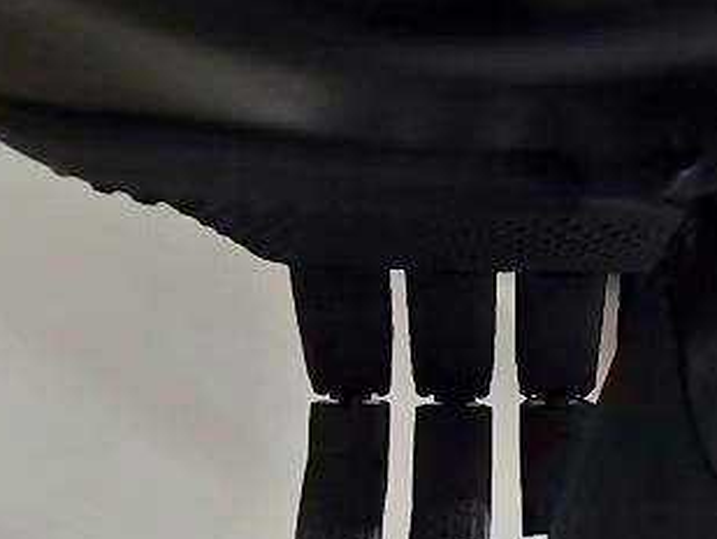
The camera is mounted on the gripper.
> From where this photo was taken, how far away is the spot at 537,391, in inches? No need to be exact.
~6 in
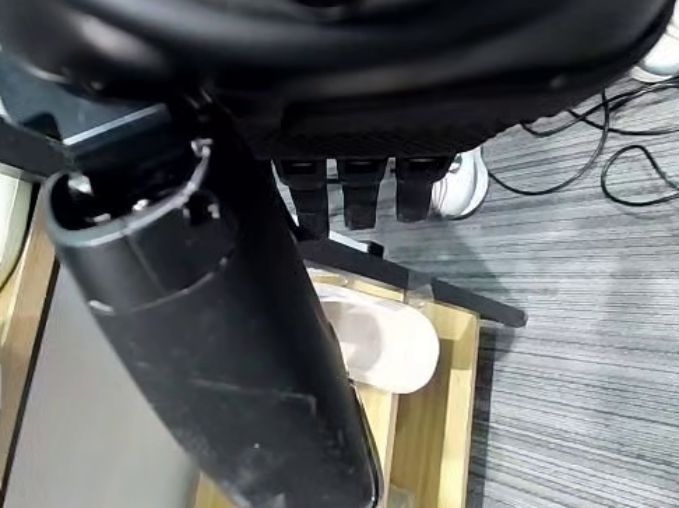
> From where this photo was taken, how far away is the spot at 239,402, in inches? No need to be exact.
~3 in
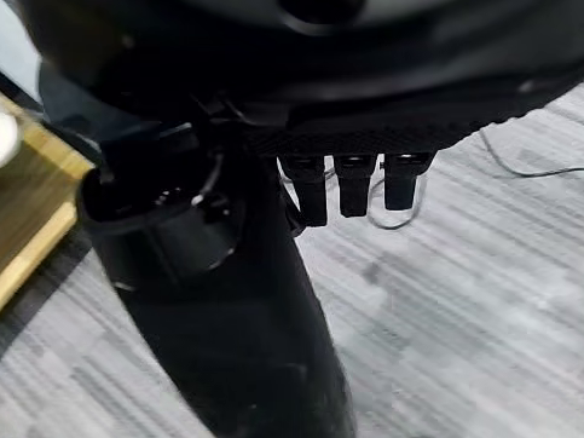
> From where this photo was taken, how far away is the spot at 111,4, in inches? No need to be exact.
~2 in
